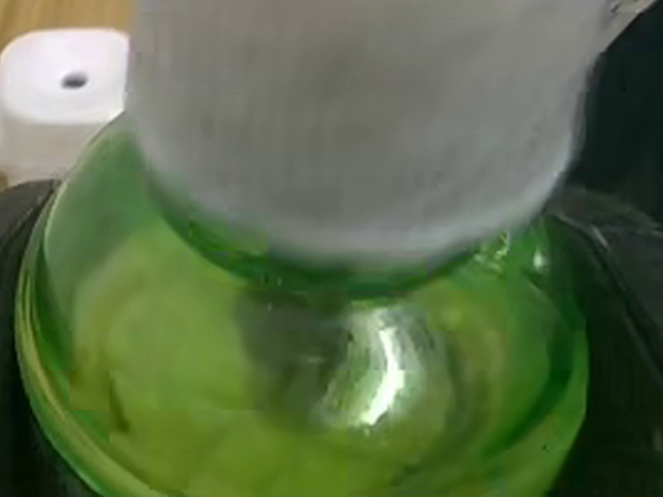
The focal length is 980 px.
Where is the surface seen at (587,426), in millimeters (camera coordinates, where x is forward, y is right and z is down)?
(78, 19, 13)

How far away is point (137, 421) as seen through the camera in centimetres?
6.5

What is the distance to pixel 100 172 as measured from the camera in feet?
0.23

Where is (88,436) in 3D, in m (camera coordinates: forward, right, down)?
(0.066, -0.016, 0.013)

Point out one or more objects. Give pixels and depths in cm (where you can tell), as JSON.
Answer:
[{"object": "white cap", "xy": [378, 31]}, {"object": "mosquito repellent heater", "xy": [45, 100], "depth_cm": 32.3}]

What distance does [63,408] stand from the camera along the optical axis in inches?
2.63

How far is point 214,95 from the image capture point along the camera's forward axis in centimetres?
5.5

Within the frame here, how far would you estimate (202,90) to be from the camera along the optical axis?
0.06m

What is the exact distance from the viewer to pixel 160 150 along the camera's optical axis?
0.06 m

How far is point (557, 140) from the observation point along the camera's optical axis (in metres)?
0.06

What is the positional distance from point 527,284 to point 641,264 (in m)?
0.01

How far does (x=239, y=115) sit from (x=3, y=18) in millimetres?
397

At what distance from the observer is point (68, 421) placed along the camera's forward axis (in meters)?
0.07
